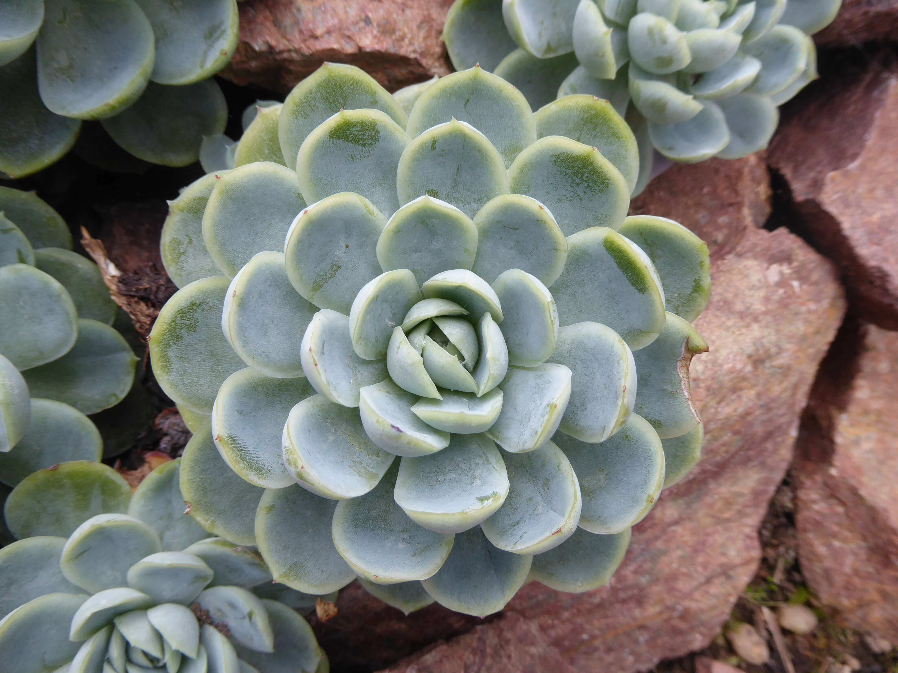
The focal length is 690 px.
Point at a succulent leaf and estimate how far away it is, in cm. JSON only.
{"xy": [453, 485], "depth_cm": 15.1}
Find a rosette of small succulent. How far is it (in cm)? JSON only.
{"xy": [432, 342], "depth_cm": 15.1}
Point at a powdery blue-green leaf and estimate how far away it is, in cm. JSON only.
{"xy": [193, 346], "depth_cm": 16.5}
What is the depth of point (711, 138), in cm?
22.1
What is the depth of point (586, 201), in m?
0.165
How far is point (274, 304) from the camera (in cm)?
15.5
